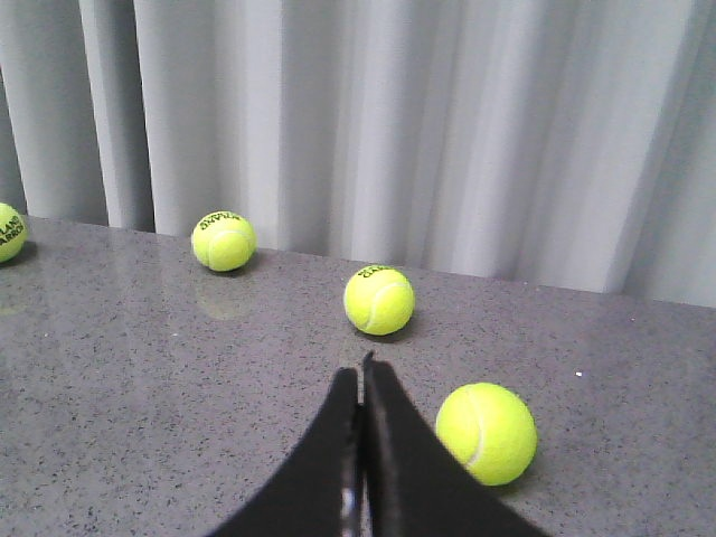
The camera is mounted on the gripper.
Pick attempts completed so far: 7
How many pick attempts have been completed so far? 7 pick attempts have been completed.
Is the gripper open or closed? The gripper looks closed.
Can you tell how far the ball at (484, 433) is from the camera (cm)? 35.3 cm
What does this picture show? Yellow-green tennis balls sit spread out on a dark speckled surface in front of a pale grey curtain-like backdrop, with the dark tip of a gripper at the bottom.
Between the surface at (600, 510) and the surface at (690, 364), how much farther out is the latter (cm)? 15.9 cm
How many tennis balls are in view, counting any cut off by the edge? Four tennis balls.
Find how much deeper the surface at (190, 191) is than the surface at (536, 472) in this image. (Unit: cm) 29.7 cm
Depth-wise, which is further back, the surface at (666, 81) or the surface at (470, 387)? the surface at (666, 81)
